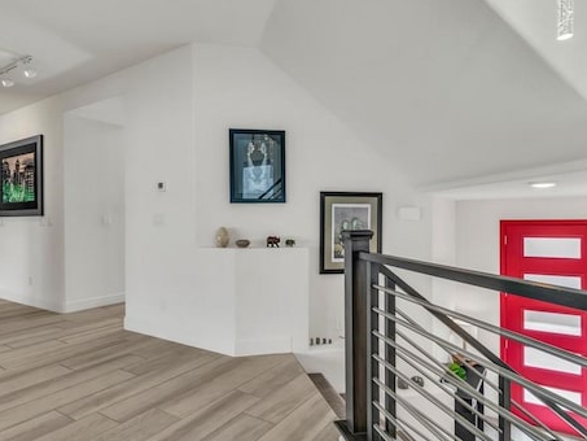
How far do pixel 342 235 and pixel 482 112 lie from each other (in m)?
1.45

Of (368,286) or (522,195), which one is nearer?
(368,286)

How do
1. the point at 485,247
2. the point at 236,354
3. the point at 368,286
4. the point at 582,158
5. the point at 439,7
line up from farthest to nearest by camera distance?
the point at 485,247
the point at 236,354
the point at 582,158
the point at 439,7
the point at 368,286

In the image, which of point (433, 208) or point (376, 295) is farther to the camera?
point (433, 208)

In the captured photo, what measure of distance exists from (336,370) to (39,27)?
3.88 m

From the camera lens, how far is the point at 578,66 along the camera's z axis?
6.80 ft

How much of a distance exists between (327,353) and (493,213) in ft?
9.63

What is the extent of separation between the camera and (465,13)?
6.74 ft

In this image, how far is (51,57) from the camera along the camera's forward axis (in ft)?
11.5

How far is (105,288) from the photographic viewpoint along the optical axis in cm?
489

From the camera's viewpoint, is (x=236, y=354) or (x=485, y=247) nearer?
(x=236, y=354)

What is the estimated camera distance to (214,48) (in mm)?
3413

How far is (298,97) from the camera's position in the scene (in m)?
3.61

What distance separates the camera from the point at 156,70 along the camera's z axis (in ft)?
11.9

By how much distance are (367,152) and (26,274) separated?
186 inches

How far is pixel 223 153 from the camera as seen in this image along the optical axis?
11.2 ft

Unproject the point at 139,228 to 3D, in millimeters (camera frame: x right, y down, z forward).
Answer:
(-1578, 87, 3730)

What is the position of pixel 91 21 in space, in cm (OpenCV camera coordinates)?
(-163, -160, 296)

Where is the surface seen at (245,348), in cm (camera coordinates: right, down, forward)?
(-42, 110, 319)

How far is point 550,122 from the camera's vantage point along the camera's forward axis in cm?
236

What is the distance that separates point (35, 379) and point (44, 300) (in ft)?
8.09

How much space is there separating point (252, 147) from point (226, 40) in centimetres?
95

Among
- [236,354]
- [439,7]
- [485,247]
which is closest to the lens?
[439,7]
